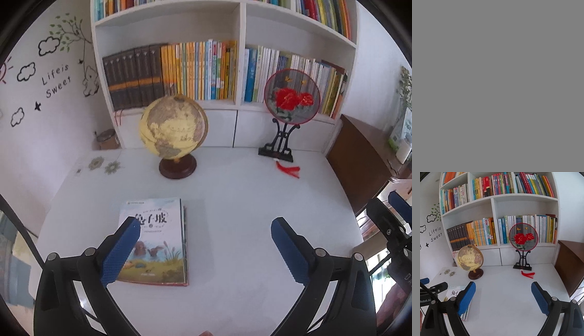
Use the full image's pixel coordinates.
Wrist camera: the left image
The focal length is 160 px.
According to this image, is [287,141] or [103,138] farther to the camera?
[103,138]

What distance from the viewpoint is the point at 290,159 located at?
1.940ft

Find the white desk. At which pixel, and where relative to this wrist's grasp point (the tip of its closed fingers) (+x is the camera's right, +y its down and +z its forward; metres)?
[244, 206], offset (0.124, 0.071, 0.333)

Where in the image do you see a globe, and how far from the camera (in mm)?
(173, 129), 382 mm

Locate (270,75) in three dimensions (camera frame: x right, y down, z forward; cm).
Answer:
(24.1, -35.3, 46.5)

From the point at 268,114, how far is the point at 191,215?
0.456 meters

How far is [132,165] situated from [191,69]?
1.410 ft

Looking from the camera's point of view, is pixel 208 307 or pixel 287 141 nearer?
pixel 208 307

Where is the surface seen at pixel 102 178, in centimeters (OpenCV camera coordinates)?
(-41.5, 2.3, 54.7)

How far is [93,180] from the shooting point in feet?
1.756

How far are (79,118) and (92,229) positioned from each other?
5.587ft

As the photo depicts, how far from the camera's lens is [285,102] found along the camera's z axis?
17.93 inches

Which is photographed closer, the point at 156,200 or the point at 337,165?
the point at 156,200

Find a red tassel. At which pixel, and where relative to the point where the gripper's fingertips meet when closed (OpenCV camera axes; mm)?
(289,170), offset (339, -40, 431)

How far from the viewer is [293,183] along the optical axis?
0.521 m

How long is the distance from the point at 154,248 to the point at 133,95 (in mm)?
514

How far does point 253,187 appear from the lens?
1.686 ft

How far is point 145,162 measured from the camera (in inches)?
23.66

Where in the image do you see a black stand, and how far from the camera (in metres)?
[281, 142], 0.578 metres

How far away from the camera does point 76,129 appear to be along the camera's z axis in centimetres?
135.5

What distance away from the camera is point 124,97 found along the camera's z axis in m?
0.498
